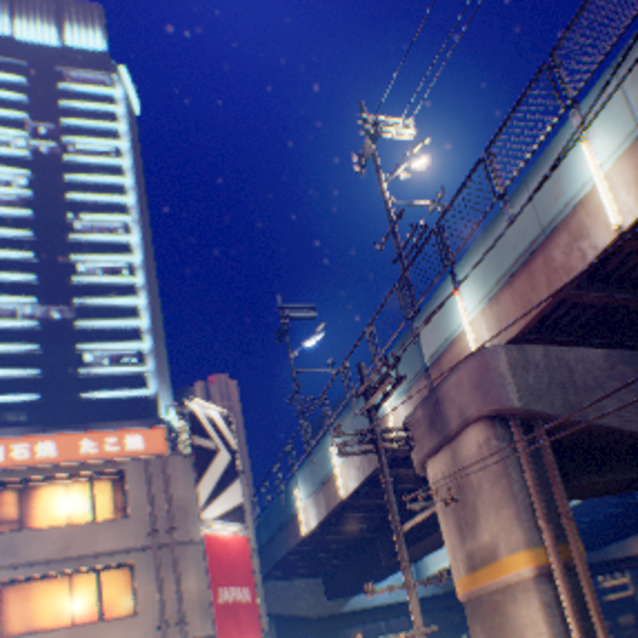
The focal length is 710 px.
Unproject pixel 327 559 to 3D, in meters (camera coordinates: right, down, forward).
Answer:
(0.55, 11.95, 34.08)

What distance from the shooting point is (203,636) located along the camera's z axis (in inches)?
837

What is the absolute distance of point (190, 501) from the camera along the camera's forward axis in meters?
23.4

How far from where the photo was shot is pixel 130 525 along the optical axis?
22450 mm

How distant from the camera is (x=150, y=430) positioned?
24.1 meters

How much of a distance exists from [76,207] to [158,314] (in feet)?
36.9

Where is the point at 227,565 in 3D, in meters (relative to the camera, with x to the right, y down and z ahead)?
(-2.97, 8.40, 23.63)

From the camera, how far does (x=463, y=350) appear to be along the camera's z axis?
16.4 metres

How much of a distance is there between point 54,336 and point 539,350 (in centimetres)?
4688

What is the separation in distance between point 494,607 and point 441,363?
605 cm

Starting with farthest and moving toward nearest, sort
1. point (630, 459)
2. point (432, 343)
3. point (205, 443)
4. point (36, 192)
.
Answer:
1. point (36, 192)
2. point (205, 443)
3. point (432, 343)
4. point (630, 459)

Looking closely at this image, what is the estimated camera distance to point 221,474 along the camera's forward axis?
83.6 ft

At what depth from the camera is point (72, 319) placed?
185ft

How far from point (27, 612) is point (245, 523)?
7470 mm

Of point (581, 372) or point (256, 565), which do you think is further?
point (256, 565)

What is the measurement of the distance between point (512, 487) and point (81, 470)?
1475cm

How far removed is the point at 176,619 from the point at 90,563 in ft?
10.1

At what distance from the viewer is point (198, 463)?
24596 millimetres

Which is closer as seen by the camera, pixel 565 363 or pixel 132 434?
pixel 565 363

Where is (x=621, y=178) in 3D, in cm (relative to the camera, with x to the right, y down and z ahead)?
(502, -226, 1154)

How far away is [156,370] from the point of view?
55.9 m

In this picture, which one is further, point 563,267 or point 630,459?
point 630,459

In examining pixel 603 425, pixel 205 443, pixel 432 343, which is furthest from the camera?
pixel 205 443
